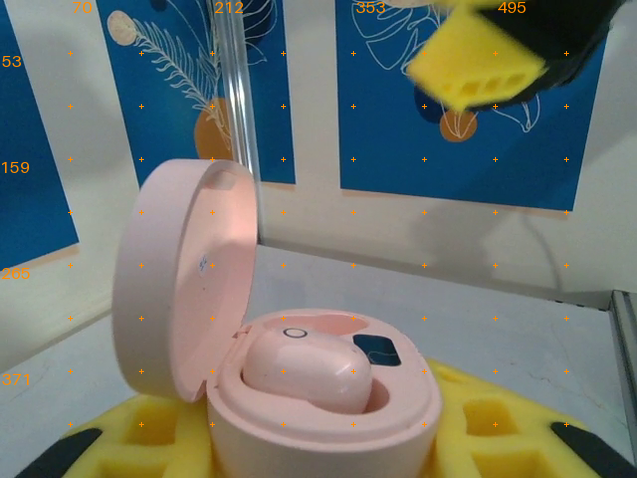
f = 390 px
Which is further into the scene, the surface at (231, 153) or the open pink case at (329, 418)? the surface at (231, 153)
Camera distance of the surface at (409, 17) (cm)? 64.6 centimeters
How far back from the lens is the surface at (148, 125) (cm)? 69.1 centimeters
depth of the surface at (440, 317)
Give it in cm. 59.1 centimeters
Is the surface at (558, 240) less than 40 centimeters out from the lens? no
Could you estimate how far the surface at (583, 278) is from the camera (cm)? 64.9 centimeters
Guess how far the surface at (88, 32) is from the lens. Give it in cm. 57.9 centimeters
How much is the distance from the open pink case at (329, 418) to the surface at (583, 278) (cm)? 74.3 centimeters
